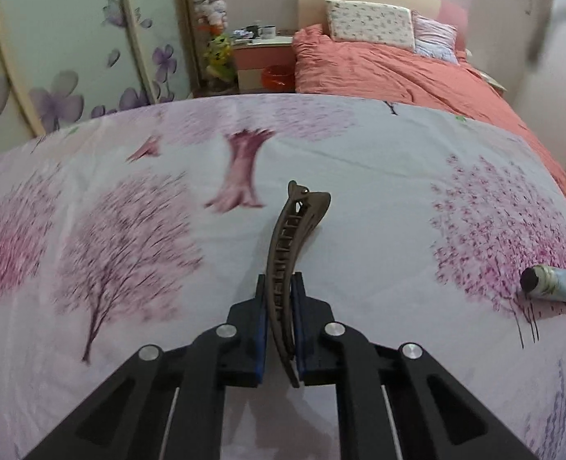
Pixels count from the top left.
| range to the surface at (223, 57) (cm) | 149.4 |
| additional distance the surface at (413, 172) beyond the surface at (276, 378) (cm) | 7.9 |
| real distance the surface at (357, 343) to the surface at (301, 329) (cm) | 2.0 |
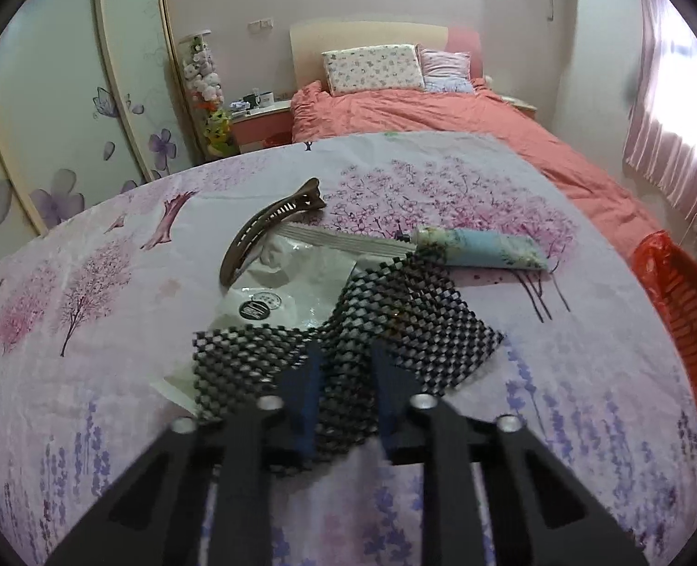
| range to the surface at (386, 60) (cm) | 142.5 |
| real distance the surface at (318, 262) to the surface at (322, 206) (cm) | 6.8 |
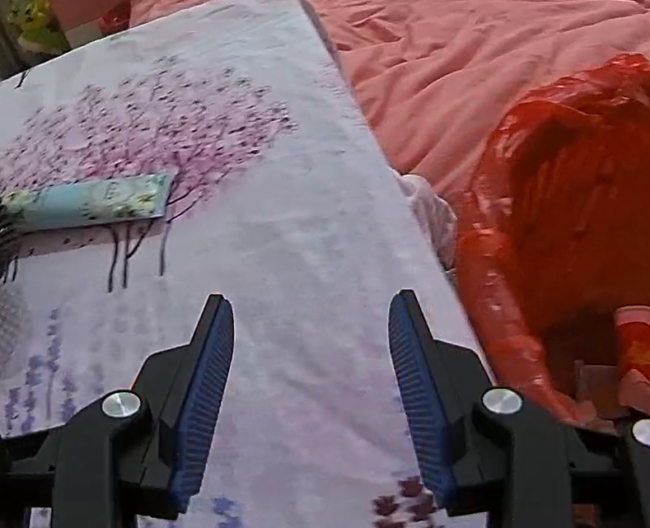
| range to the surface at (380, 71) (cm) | 70.0 |
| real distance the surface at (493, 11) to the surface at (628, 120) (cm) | 65.8 |
